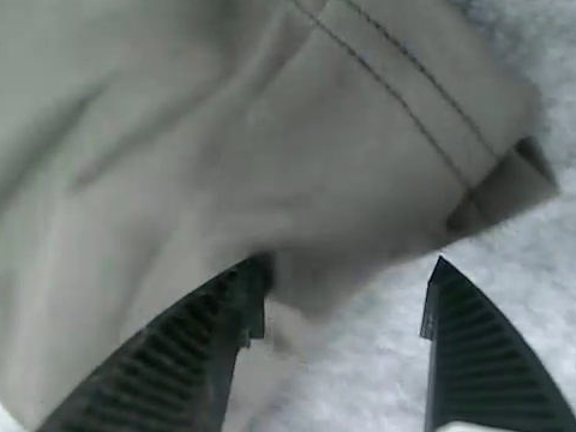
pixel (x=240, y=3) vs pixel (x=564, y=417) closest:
Pixel (x=564, y=417)
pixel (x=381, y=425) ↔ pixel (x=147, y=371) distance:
10.2 cm
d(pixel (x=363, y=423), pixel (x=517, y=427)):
10.1 cm
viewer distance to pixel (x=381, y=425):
17.4 cm
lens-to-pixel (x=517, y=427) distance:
8.2 cm
